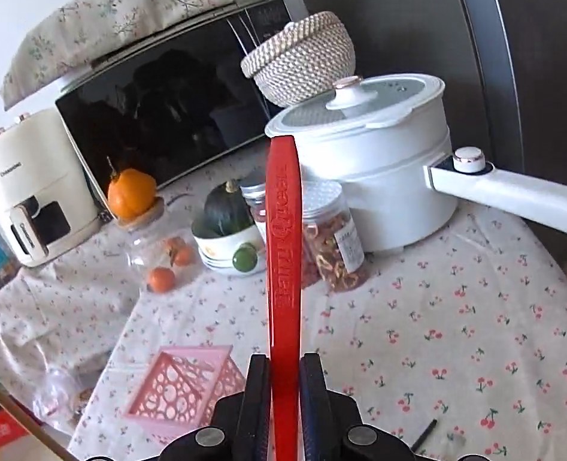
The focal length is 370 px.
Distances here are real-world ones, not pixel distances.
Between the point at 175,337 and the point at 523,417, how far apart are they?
0.412m

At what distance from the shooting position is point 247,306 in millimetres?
467

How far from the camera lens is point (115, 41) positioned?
507mm

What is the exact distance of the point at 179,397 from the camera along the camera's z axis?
0.297m

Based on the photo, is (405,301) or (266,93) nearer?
(405,301)

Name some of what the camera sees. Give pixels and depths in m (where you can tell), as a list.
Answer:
- pink perforated basket [189, 383]: 0.309 m
- white lidded pot [375, 174]: 0.386 m
- glossy red plastic spoon [285, 270]
- table [494, 330]: 0.298 m

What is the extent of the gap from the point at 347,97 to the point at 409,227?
0.175 metres

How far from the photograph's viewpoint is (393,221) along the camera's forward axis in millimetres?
414

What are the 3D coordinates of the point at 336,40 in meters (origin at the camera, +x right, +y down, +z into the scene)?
(0.072, -0.270, 0.470)

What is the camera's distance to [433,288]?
377 millimetres

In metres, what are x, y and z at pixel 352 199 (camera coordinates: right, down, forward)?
(0.076, -0.034, 0.404)

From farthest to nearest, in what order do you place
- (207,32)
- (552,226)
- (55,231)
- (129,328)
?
(55,231), (207,32), (129,328), (552,226)

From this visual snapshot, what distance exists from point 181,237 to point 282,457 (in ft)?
1.635

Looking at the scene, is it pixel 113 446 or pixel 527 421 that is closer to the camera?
pixel 527 421

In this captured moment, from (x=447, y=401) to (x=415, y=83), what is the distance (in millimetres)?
373

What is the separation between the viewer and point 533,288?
1.034 ft

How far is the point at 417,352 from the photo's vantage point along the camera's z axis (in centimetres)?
31.6

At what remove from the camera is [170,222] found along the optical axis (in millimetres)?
558
